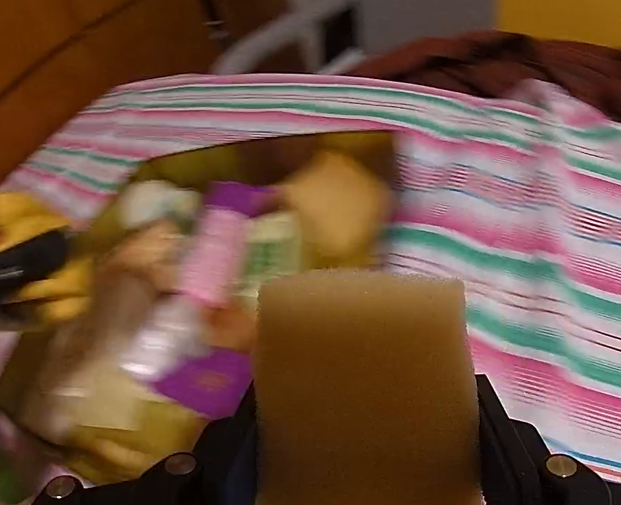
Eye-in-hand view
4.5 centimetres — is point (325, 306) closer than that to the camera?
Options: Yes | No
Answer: No
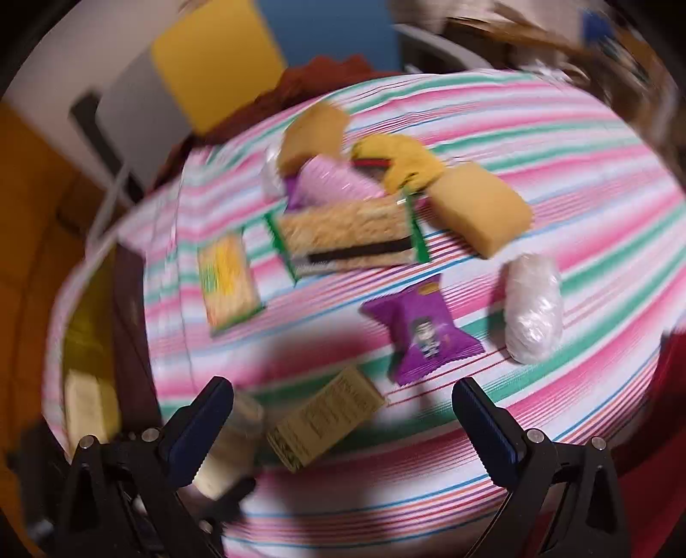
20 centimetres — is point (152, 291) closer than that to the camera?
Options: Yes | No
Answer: No
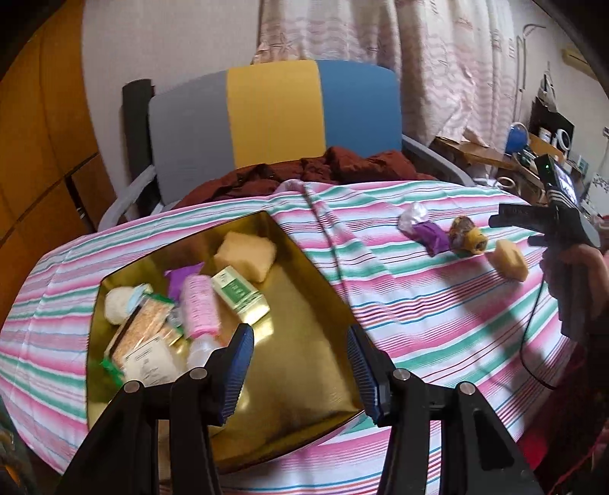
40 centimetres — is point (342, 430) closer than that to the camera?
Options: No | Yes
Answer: Yes
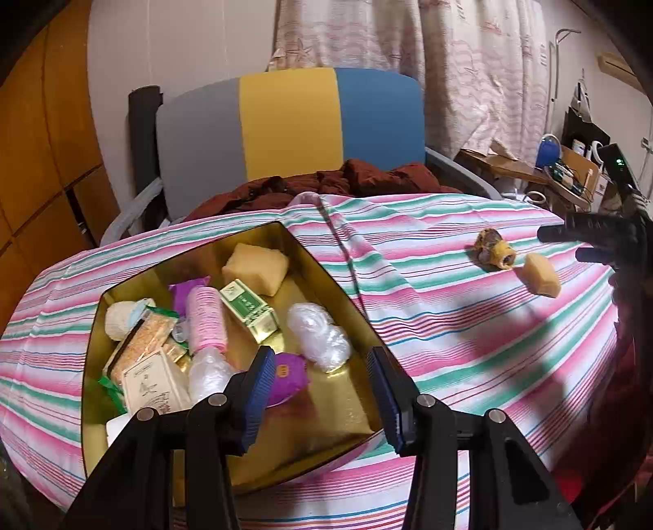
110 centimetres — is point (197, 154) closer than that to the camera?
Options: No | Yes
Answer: Yes
